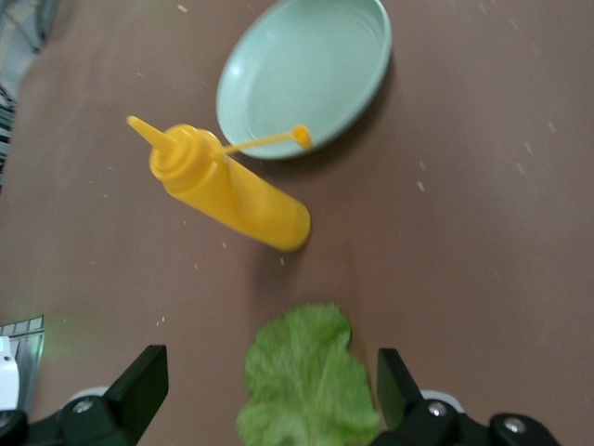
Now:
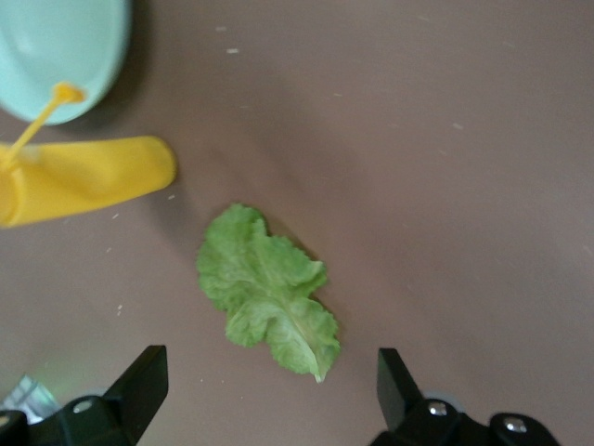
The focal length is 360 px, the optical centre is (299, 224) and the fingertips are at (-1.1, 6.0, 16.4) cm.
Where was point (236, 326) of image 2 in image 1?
[253, 418]
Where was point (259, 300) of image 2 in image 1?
[291, 409]
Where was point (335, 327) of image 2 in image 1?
out of view
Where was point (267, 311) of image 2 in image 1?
[293, 428]
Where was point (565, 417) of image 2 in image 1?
out of view
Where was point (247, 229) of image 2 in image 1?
[329, 334]
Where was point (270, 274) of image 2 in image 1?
[323, 392]
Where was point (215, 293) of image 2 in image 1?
[255, 370]
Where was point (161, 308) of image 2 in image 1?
[195, 347]
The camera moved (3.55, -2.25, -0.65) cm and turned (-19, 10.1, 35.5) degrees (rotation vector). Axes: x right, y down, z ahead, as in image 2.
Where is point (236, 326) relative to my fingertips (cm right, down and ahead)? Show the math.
Match in image 1: (253, 418)
Lens distortion: small
With the camera's turn undone = (253, 418) rotated by (19, -10.1, -35.5) degrees = (276, 300)
Shift in x = 276 - 236 = 40 px
Pixels from centre = 276 - 299 = -23 px
Depth = (focal length * move right - pixels from centre * move ahead) / shift = (360 * 3.55 - (-23) * (-0.65)) / 40 = (1278 - 14.95) / 40 = 1263.05 / 40 = 31.6 cm
Right of the camera = (x - centre x) * depth / focal length = (236 - 299) * 31.6 / 360 = -5.5 cm
Down from the camera = (y - centre y) * depth / focal length = (326 - 224) * 31.6 / 360 = 9.0 cm
From the fingertips = (right, down, depth) - fingertips = (-5.5, 9.0, 31.6) - (-1.1, 6.0, 16.4) = (-4.4, 3.0, 15.2) cm
Between the fingers? no
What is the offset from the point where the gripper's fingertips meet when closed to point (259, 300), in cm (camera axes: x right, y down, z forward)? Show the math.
Match in image 1: (291, 409)
Lens distortion: small
With the camera's turn undone = (291, 409) rotated by (19, -10.1, -35.5) degrees = (299, 274)
Shift in x = 299 - 259 = 40 px
Pixels from centre = 299 - 299 = 0 px
Depth = (focal length * move right - pixels from centre * move ahead) / shift = (360 * 3.55 - 0 * (-0.65)) / 40 = (1278 - 0) / 40 = 1278 / 40 = 31.9 cm
Right of the camera = (x - centre x) * depth / focal length = (259 - 299) * 31.9 / 360 = -3.5 cm
Down from the camera = (y - centre y) * depth / focal length = (300 - 224) * 31.9 / 360 = 6.7 cm
From the fingertips = (right, down, depth) - fingertips = (-3.5, 6.7, 31.9) - (-1.1, 6.0, 16.4) = (-2.4, 0.7, 15.5) cm
Between the fingers? no
